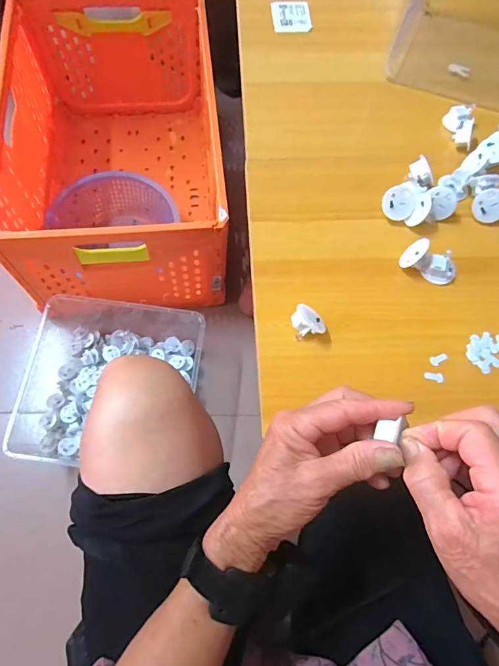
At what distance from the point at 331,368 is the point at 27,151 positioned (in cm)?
81.1

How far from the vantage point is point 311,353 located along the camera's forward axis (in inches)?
14.74

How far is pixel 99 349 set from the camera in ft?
2.70

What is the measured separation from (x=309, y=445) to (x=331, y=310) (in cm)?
15.6

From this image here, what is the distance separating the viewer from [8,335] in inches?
34.56

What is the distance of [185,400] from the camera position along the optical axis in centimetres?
35.9

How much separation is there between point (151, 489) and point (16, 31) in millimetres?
959

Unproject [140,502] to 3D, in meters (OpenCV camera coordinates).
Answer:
(-0.085, 0.132, 0.315)

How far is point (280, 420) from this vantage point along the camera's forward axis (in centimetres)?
29.0

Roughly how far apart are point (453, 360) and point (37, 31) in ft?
3.59

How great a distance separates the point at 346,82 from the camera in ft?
1.69

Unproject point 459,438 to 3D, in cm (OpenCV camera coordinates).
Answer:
(12.8, 6.5, 25.6)

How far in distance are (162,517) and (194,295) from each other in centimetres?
59.6

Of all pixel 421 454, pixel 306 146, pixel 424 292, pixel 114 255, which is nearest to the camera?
pixel 421 454

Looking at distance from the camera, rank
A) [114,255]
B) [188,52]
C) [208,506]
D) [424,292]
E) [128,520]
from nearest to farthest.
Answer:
1. [128,520]
2. [208,506]
3. [424,292]
4. [114,255]
5. [188,52]

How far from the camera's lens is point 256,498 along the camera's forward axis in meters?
0.28

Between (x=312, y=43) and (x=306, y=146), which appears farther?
(x=312, y=43)

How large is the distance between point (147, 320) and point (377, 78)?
0.59 meters

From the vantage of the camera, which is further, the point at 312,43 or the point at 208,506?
the point at 312,43

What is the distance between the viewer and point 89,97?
3.479 feet

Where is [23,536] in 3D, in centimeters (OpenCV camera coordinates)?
(-47.2, 42.5, 83.9)

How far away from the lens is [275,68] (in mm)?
505

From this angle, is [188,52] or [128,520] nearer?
[128,520]
